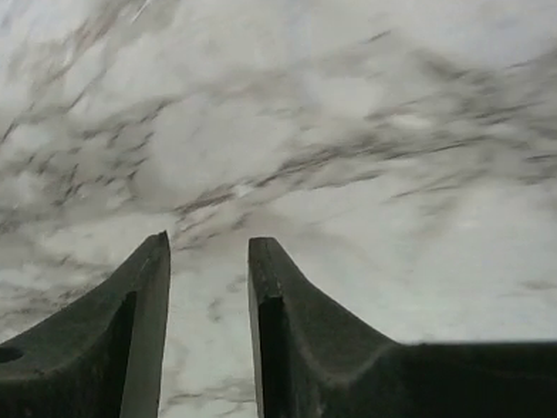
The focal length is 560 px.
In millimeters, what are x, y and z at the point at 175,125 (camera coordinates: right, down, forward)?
(-47, -37, 248)

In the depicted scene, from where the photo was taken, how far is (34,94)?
0.25 metres

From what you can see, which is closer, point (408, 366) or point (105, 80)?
point (408, 366)

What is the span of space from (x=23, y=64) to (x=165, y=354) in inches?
6.30

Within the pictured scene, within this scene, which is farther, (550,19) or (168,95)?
(168,95)

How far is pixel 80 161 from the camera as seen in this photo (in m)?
0.26

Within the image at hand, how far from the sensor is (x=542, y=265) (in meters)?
0.25

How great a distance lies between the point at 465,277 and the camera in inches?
10.12

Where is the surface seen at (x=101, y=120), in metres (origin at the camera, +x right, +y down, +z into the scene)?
(-0.082, -0.041, 0.251)

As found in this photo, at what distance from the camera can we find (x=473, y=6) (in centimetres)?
21.8

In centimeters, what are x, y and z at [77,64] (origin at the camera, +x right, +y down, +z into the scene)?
(-9.1, -6.5, 24.4)

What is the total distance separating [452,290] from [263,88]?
0.12m

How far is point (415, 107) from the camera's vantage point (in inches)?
9.20

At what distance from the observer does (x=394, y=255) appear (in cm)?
25.7

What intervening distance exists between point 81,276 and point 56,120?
81 millimetres

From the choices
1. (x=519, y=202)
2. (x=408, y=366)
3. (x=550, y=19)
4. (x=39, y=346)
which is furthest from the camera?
(x=519, y=202)

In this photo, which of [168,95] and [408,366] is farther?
[168,95]

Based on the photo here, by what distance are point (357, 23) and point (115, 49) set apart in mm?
105

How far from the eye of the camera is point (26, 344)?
0.251 feet

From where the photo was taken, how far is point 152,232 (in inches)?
10.55

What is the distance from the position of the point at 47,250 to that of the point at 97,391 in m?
0.23

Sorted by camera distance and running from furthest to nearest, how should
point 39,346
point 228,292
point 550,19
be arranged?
1. point 228,292
2. point 550,19
3. point 39,346

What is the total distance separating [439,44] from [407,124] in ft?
0.11
